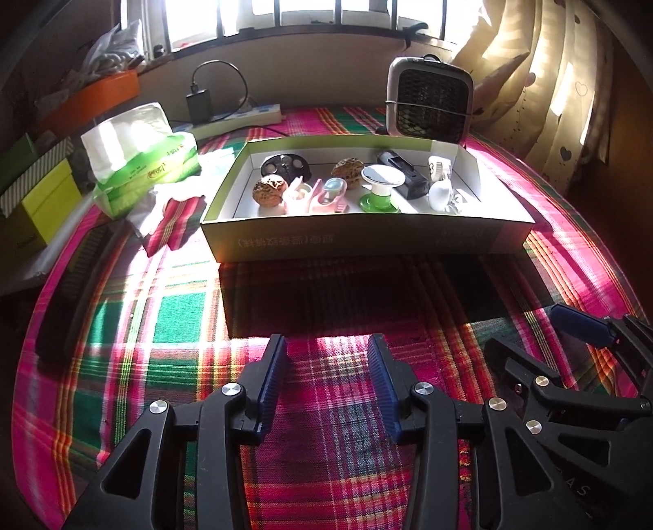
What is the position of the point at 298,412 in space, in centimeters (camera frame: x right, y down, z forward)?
(-1.3, 6.3, 10.6)

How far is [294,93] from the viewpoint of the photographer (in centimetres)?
47.7

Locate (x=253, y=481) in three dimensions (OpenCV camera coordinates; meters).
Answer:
(-0.033, 0.092, 0.083)

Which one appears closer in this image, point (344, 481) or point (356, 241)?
point (344, 481)

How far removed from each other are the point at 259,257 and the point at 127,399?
0.420ft

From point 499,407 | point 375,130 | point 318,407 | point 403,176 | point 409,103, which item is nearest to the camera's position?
point 499,407

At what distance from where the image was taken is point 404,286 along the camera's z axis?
152 millimetres

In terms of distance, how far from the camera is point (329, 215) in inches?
5.34

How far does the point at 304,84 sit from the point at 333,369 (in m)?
0.608

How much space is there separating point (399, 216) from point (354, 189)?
0.095m

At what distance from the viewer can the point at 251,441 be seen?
0.208 ft

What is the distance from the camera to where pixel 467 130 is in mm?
262

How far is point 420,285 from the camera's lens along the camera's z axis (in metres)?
0.152

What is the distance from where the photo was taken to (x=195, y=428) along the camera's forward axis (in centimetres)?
6.2

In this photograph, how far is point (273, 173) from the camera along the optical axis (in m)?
0.211

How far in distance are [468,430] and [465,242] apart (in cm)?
13.1

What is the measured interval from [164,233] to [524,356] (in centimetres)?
27.4

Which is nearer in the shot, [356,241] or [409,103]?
[356,241]

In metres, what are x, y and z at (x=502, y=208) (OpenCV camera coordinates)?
(0.159, -0.062, 0.181)

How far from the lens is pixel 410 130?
0.281 meters

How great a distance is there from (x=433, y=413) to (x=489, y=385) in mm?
73

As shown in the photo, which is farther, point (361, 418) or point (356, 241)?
point (356, 241)

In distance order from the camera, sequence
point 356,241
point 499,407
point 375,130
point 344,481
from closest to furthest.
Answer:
1. point 499,407
2. point 344,481
3. point 356,241
4. point 375,130
